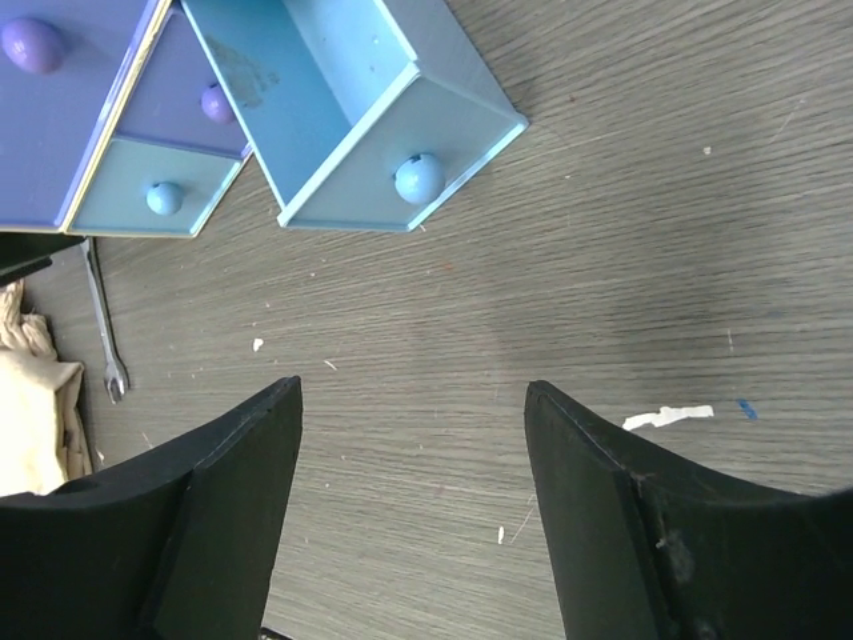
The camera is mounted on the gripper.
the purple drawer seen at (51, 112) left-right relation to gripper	Left.
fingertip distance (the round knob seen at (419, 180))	8.1 cm.
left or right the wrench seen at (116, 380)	Left.
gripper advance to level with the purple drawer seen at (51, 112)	13.8 cm.
